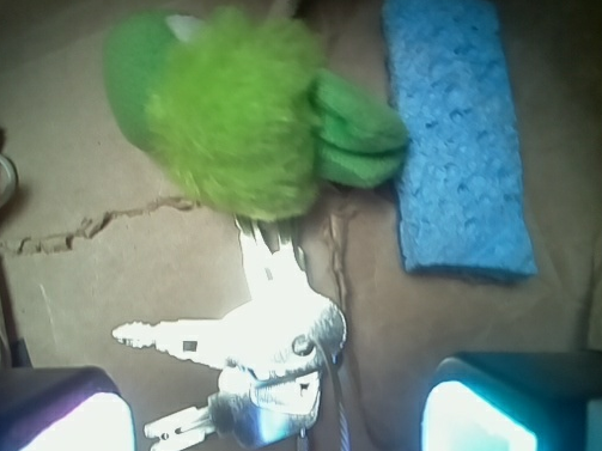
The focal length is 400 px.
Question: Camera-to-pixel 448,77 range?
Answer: 9.2 centimetres

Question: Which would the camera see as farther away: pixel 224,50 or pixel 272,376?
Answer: Pixel 272,376

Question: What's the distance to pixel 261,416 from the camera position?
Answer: 10.4 centimetres

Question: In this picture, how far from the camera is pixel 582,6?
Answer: 9.6 centimetres

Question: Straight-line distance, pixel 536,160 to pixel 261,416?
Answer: 10.0 centimetres

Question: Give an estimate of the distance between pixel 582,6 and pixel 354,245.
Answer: 8.1 centimetres

